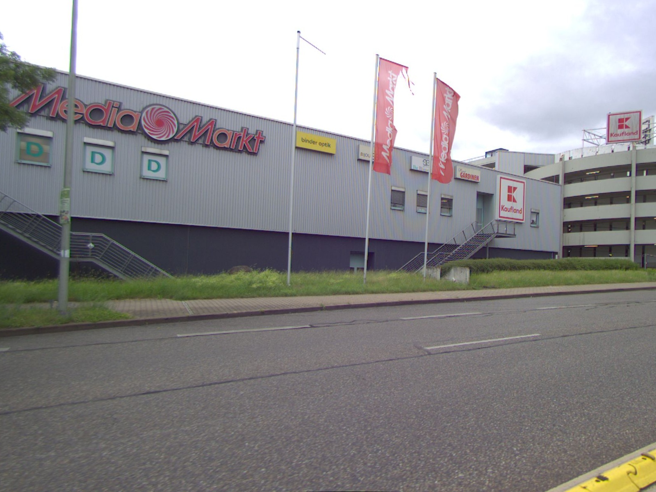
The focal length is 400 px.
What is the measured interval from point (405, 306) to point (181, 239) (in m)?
16.0

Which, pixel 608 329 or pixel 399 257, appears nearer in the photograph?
pixel 608 329

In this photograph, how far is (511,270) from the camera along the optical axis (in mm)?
23136

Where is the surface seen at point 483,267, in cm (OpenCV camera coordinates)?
(960, 128, 2437)

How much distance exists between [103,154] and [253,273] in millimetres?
12161

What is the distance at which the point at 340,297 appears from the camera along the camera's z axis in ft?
46.0

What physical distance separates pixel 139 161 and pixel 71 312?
1534 cm

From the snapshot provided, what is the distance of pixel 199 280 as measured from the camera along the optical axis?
1451cm

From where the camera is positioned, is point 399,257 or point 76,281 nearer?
point 76,281

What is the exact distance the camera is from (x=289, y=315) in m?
10.7

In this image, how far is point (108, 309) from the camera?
10.0 metres

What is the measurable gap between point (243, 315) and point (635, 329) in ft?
29.8

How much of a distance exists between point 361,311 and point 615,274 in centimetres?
2236

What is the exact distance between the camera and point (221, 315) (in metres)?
10.8

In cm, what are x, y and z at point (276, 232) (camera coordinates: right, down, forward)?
(-338, -85, 2684)

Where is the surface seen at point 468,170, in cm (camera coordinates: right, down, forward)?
(1236, -635, 3496)

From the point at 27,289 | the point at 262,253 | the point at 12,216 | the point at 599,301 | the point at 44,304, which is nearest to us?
the point at 44,304

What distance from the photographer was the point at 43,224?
61.6 ft

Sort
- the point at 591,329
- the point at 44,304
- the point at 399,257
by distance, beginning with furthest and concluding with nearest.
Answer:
the point at 399,257 → the point at 44,304 → the point at 591,329

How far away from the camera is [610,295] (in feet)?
51.7

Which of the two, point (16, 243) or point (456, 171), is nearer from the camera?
point (16, 243)

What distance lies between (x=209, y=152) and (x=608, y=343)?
2256 cm

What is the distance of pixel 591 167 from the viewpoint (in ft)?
155
